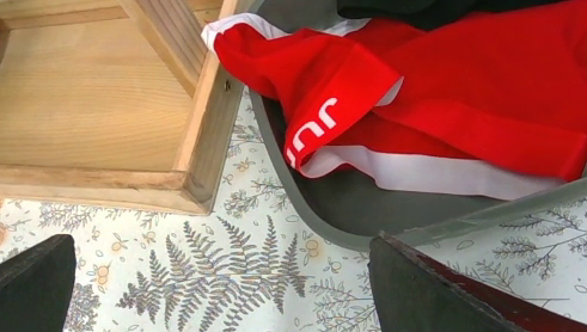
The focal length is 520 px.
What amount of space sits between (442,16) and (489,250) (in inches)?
7.26

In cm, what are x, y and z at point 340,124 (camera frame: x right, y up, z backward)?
(2.7, 2.5, -32.9)

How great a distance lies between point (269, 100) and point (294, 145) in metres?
0.065

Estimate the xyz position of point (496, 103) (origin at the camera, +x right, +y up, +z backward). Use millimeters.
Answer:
(135, 42, -373)

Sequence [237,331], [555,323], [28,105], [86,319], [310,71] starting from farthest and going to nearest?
[28,105] > [86,319] > [237,331] > [310,71] > [555,323]

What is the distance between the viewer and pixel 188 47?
0.406 metres

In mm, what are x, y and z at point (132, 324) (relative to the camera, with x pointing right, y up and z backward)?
(-130, -127, -398)

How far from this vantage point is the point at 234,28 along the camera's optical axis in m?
0.392

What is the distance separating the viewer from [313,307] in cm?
37.1

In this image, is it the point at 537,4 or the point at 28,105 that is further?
the point at 28,105

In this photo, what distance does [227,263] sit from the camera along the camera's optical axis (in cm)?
40.2

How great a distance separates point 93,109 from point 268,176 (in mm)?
212

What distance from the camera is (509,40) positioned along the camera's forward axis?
0.382 m

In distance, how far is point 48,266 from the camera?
0.118 meters

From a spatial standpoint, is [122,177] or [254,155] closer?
[122,177]

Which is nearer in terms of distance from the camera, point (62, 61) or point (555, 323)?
point (555, 323)

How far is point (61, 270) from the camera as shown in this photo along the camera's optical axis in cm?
13.0

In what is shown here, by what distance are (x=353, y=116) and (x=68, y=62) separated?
37.5 centimetres

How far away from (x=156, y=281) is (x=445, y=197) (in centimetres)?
23.1

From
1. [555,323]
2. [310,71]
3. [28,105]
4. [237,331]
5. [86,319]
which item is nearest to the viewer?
[555,323]

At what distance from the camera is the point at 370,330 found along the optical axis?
13.99 inches

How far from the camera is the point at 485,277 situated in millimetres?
354

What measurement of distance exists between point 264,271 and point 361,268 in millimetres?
72
